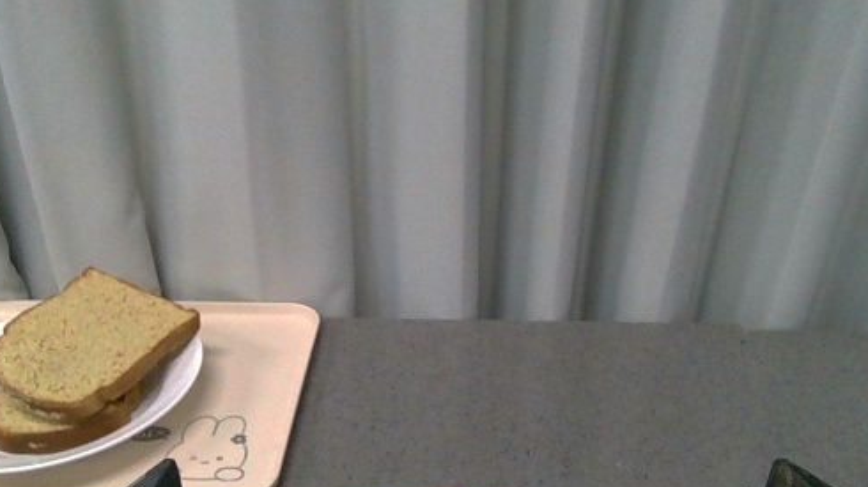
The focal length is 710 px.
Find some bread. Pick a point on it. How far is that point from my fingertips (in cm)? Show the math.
Where the fingertips would meet: at (456, 476), depth ≈ 10.0 cm
Bread: at (84, 346), depth ≈ 52.5 cm
Ahead = object depth − fingertip depth = 52.5 − 10.0 = 42.5 cm
Right of the fingertips ≈ -24.5 cm
Down from the fingertips ≈ -0.2 cm
Total distance = √(ahead² + right² + down²) = √(42.5² + (-24.5)² + (-0.2)²) = 49.1 cm
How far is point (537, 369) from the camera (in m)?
0.630
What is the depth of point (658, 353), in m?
0.647
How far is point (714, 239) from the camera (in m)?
0.679
